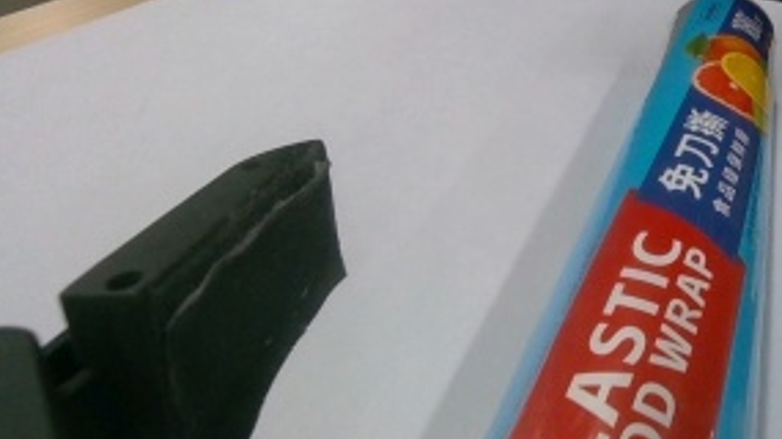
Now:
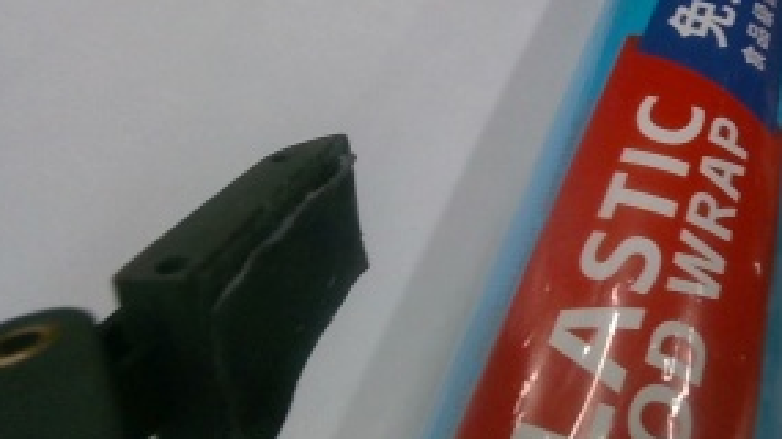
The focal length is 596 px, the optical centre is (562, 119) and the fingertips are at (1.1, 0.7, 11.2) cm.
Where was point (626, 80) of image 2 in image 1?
[626, 220]
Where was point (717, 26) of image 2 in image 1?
[694, 183]
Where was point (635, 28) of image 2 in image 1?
[634, 183]
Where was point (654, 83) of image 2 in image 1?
[646, 222]
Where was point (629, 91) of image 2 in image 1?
[628, 227]
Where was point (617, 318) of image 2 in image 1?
[614, 379]
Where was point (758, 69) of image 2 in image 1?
[725, 216]
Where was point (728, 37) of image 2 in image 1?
[702, 191]
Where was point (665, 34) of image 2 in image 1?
[655, 188]
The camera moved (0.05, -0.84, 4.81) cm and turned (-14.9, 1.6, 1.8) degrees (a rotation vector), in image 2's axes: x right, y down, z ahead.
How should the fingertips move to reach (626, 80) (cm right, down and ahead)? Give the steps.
Same point in image 1: (626, 220)
Lens distortion: small
Without the rotation = (626, 220) rotated by (14.9, -1.6, -1.8) degrees = (609, 62)
Disparity in y = 62 − 80 = -18 px
Pixels from centre = 62 − 119 = -57 px
Depth = (focal length × move down − pixels from centre × move ahead) / disparity = (596 × (-0.84) − (-57) × 4.81) / (-18) = (-500.64 − (-274.17)) / (-18) = -226.47 / (-18) = 12.6 cm
Right of the camera = (x − centre x) × depth / focal length = (626 − 562) × 12.6 / 596 = 1.4 cm
Down from the camera = (y − centre y) × depth / focal length = (80 − 119) × 12.6 / 596 = -0.8 cm
From the fingertips = (right, down, depth) − fingertips = (1.4, -0.8, 12.6) − (1.1, 0.7, 11.2) = (0.3, -1.5, 1.4) cm
Is that point where the fingertips would close? no
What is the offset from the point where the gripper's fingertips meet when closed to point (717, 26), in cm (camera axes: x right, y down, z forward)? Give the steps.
Same point in image 1: (694, 183)
Lens distortion: small
Without the rotation = (694, 183) rotated by (14.9, -1.6, -1.8) degrees = (677, 23)
Disparity in x = 677 − 717 = -40 px
Pixels from centre = 677 − 562 = 115 px
Depth = (focal length × move right − pixels from centre × move ahead) / disparity = (596 × 0.05 − 115 × 4.81) / (-40) = (29.8 − 553.15) / (-40) = -523.35 / (-40) = 13.1 cm
Right of the camera = (x − centre x) × depth / focal length = (717 − 562) × 13.1 / 596 = 3.4 cm
Down from the camera = (y − centre y) × depth / focal length = (26 − 119) × 13.1 / 596 = -2.0 cm
From the fingertips = (right, down, depth) − fingertips = (3.4, -2.0, 13.1) − (1.1, 0.7, 11.2) = (2.3, -2.7, 1.9) cm
Is that point where the fingertips would close? no
